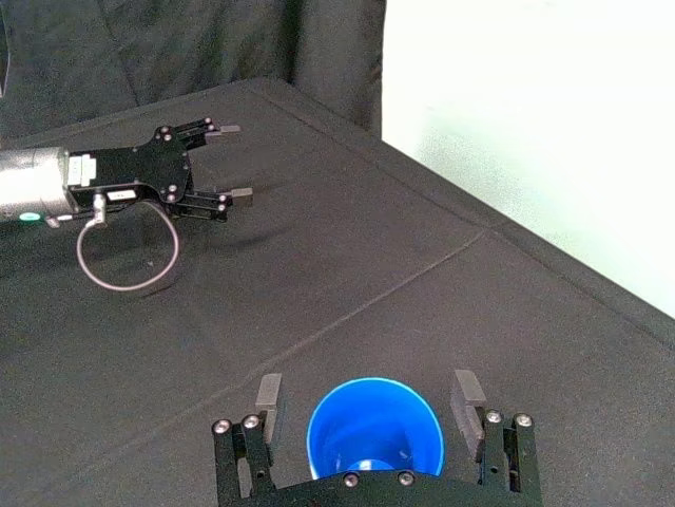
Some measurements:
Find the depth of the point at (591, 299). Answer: 38.4 cm.
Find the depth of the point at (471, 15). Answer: 70.7 cm.
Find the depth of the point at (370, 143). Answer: 61.0 cm.
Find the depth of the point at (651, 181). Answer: 57.1 cm.
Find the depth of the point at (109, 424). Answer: 31.0 cm.
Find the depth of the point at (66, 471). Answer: 28.6 cm.
